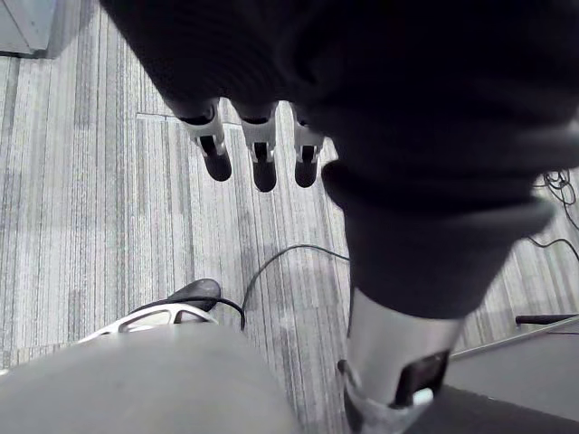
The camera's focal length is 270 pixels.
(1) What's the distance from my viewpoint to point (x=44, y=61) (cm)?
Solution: Roughly 58.2cm.
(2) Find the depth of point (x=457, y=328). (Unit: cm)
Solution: Maybe 6.2cm.
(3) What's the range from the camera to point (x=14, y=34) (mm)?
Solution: Looks like 514mm.
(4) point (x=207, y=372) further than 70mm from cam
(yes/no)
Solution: Yes
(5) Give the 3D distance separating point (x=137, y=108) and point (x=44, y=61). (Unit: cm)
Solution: Around 20.7cm, point to point.
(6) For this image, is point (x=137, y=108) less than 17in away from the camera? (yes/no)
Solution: No
